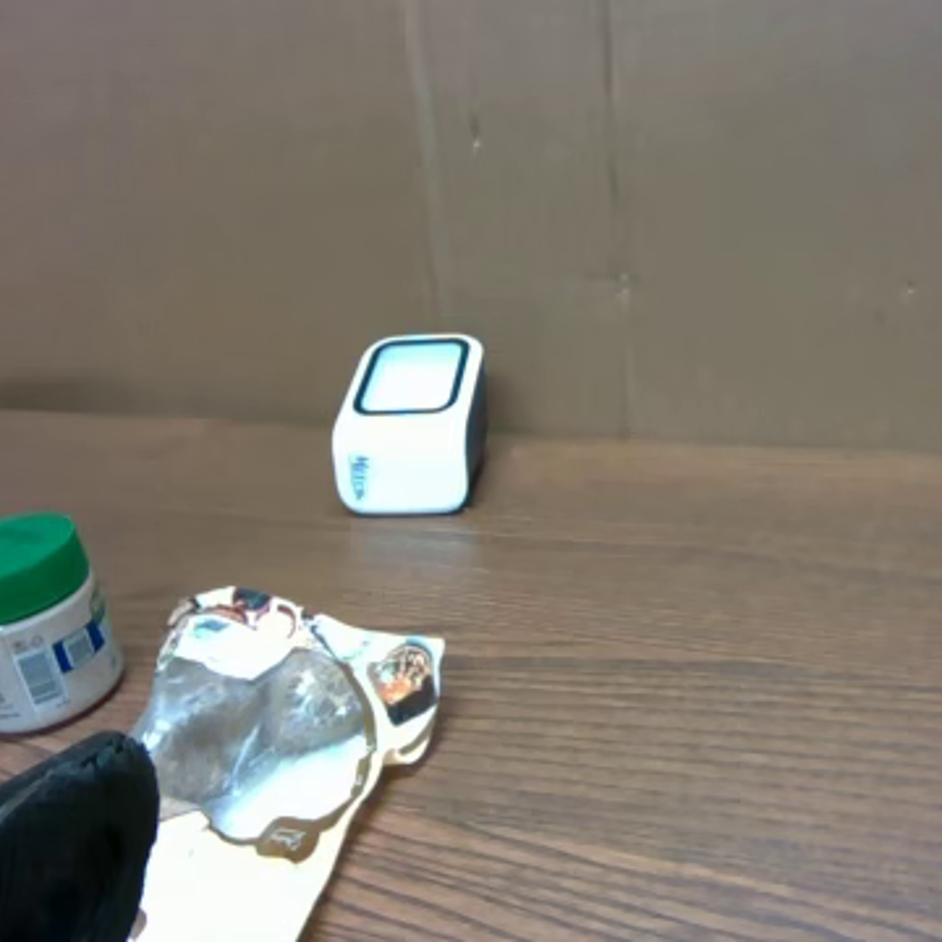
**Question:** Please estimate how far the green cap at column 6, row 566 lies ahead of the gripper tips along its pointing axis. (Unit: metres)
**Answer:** 0.246 m along the approach axis.

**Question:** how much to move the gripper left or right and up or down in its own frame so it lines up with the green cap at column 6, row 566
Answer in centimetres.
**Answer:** Move the gripper 24.8 cm left and 12.3 cm down.

